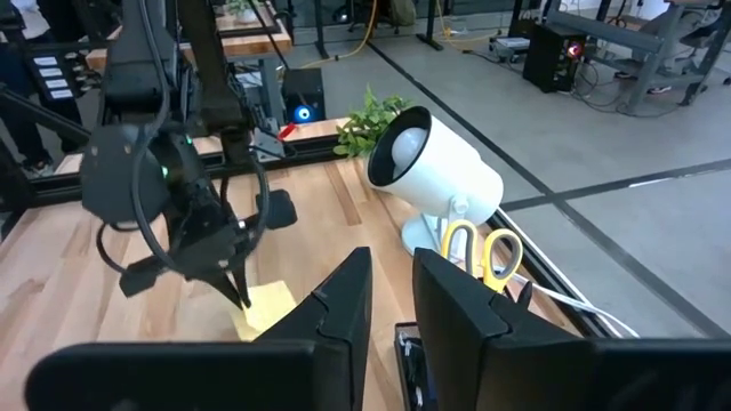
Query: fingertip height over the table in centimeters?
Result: 29.8
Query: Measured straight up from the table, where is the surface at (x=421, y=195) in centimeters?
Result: 12.1
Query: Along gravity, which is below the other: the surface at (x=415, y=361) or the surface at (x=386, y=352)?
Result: surface at (x=386, y=352)
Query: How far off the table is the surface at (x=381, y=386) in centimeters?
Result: 0.0
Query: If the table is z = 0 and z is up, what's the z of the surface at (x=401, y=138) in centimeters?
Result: 16.0
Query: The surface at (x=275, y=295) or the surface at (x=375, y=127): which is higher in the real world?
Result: surface at (x=375, y=127)
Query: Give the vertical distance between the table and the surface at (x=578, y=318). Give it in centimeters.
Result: 1.6
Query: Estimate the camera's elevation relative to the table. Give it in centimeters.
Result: 37.9
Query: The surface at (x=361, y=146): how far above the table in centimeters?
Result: 10.6
